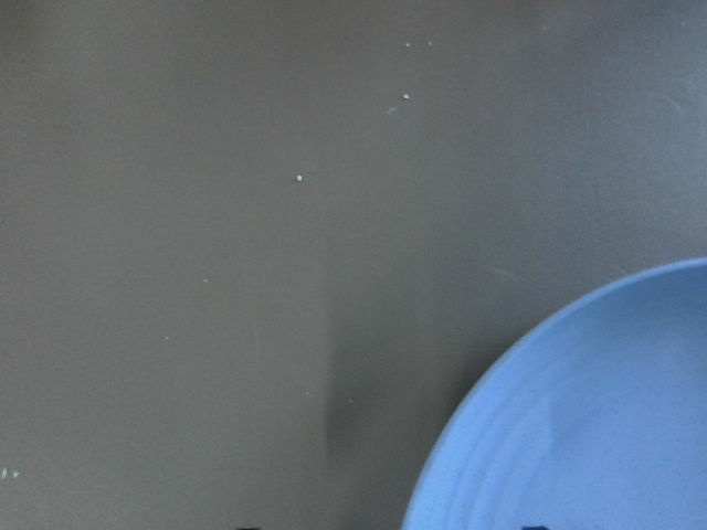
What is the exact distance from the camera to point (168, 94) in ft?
0.599

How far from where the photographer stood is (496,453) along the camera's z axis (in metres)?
0.179

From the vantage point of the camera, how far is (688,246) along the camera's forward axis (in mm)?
192

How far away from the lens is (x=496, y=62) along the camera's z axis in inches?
7.46

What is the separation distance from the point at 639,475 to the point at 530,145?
0.127m

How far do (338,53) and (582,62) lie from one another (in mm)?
91

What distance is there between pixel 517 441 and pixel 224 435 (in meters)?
0.103

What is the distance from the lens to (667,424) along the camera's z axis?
0.615 feet

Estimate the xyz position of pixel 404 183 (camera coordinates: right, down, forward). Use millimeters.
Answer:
(18, -31, 186)

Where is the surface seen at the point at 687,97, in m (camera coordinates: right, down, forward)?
(0.126, -0.064, 0.193)

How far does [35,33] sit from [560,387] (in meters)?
0.224

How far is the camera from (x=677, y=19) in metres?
0.194

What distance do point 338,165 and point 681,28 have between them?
0.141 m

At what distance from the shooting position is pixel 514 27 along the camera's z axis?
190mm

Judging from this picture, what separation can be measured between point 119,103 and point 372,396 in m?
0.138

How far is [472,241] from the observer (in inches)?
7.38

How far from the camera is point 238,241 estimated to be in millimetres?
183

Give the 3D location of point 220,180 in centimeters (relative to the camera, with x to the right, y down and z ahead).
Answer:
(-4.8, -3.1, 18.3)
